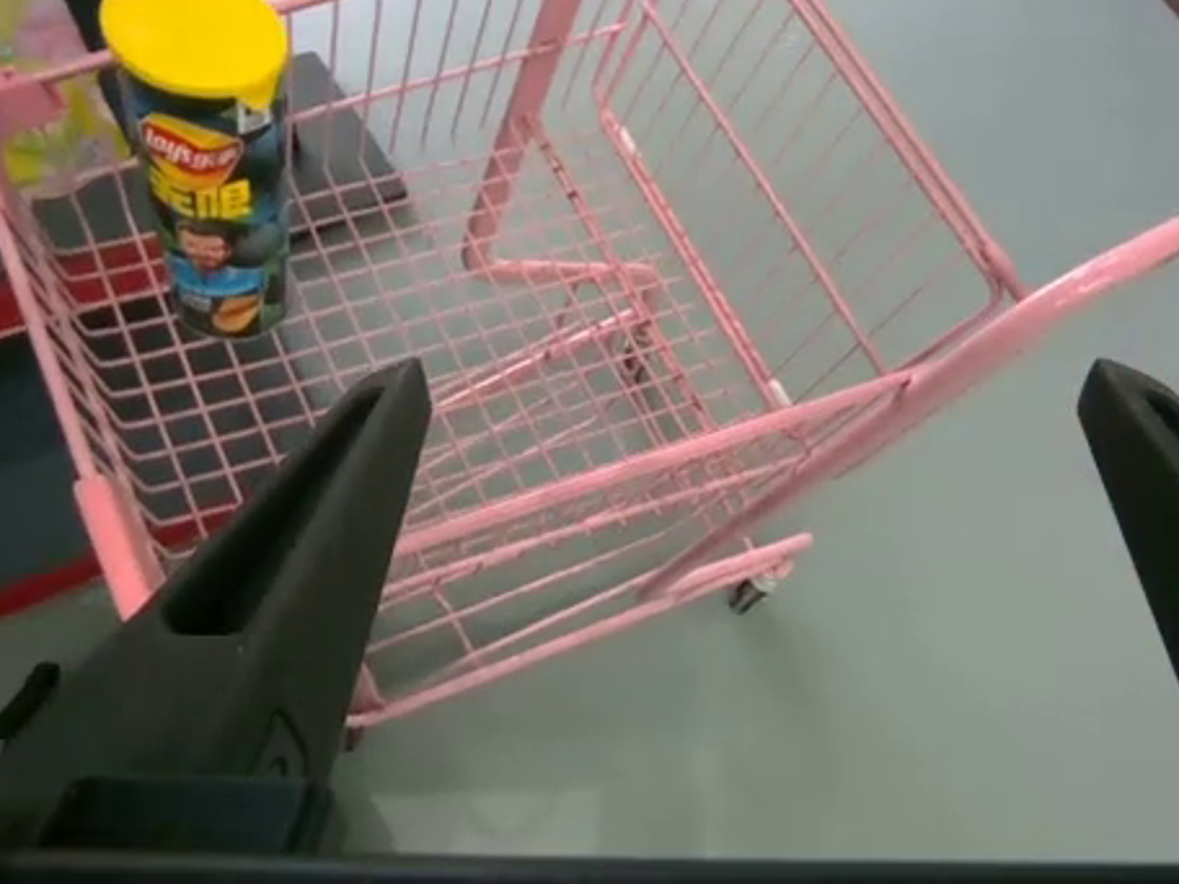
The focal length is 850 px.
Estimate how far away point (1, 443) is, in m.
0.922
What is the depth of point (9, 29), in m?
0.527
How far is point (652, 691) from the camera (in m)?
1.093
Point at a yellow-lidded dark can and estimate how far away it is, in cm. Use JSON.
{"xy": [190, 29], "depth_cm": 34.8}
